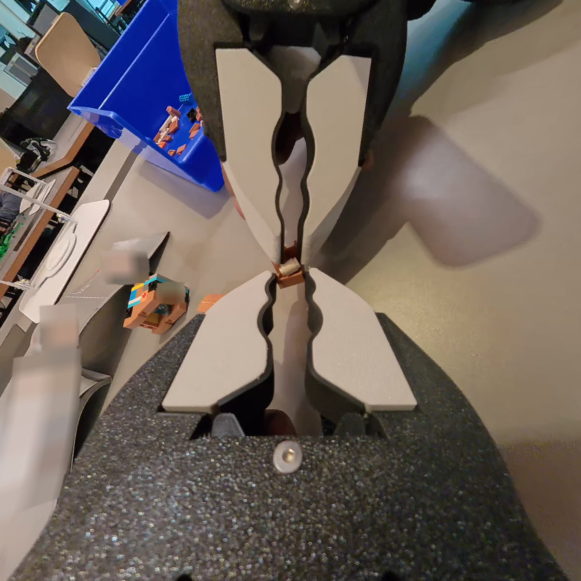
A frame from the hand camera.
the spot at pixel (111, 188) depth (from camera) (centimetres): 45.2
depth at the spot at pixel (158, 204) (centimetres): 32.9
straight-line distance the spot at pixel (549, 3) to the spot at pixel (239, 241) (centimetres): 25.9
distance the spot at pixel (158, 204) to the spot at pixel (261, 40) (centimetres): 28.4
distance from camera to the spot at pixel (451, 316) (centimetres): 11.9
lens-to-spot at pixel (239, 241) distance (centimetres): 21.9
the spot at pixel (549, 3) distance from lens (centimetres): 15.4
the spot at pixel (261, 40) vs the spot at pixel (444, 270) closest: spot at pixel (261, 40)
